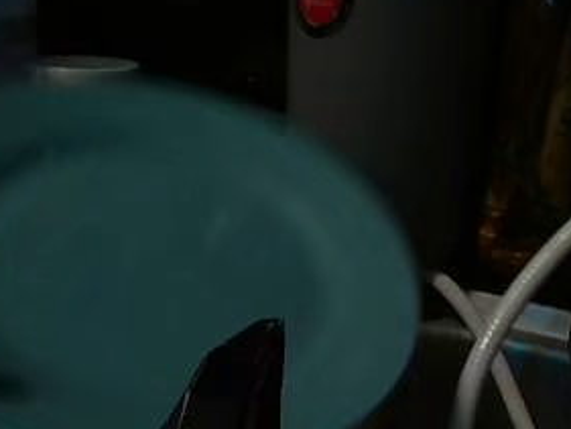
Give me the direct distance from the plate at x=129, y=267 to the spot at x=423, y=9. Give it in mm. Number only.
214
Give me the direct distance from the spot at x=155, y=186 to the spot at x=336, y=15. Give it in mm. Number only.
161
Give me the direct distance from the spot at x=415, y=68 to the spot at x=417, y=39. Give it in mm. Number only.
15
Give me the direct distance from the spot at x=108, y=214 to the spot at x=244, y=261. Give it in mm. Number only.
55
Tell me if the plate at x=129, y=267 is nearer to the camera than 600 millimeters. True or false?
true
